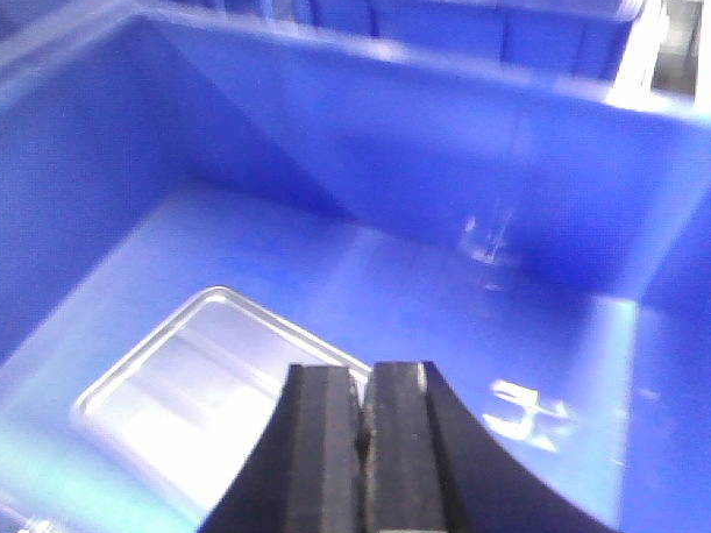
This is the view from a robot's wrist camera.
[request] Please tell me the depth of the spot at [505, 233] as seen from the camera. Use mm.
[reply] ~448 millimetres
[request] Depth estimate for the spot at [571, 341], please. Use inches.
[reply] ~16.9 inches
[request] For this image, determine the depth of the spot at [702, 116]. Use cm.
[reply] ~31.9 centimetres
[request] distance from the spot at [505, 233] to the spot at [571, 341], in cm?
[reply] ~9.4 centimetres
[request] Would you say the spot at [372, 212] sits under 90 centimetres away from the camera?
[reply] yep
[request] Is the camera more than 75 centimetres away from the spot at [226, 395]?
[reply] nope
